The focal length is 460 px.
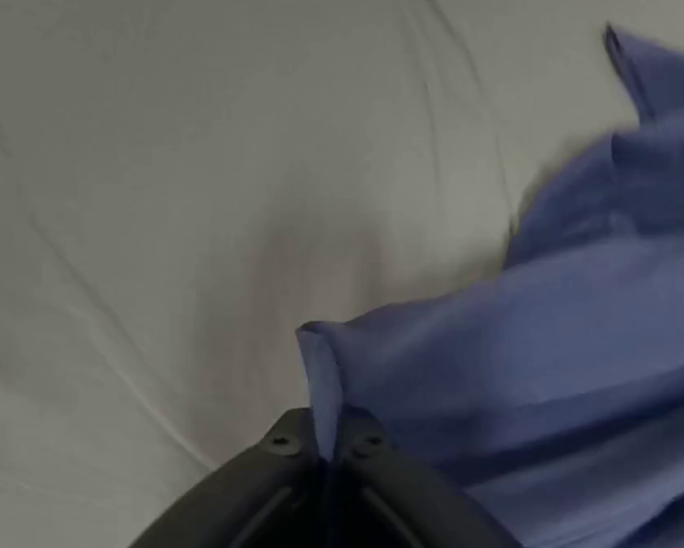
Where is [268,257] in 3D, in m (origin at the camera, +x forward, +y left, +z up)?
(0.211, 0.034, 0.007)

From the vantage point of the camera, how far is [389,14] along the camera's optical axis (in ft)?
0.946

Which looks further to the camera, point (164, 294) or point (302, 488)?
point (164, 294)

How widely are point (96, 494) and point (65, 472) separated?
0.018 metres

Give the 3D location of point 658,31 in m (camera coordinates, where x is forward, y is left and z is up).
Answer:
(0.311, -0.290, 0.207)

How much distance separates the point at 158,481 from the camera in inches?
6.65

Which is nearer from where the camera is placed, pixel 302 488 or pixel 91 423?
pixel 302 488

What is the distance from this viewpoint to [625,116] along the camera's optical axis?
10.17 inches

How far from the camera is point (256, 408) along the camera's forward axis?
18.4 cm

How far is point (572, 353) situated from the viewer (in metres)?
0.187

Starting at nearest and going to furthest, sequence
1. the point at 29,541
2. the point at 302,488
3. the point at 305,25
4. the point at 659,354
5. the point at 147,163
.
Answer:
1. the point at 302,488
2. the point at 29,541
3. the point at 659,354
4. the point at 147,163
5. the point at 305,25

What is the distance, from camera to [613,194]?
0.233 metres

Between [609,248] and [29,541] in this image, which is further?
[609,248]

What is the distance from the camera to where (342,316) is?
0.201 metres

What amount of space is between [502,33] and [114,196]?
0.278 m

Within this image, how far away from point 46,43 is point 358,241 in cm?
28.6

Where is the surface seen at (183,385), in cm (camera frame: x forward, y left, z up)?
(18.6, 6.6, -4.9)

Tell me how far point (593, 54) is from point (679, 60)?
9.5 cm

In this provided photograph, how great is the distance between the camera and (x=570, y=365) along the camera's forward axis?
0.186 meters

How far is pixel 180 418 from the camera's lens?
18.0cm

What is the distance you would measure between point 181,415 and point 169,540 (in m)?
0.127

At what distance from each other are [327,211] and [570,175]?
0.443 feet

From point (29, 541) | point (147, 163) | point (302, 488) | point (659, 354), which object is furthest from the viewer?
point (147, 163)
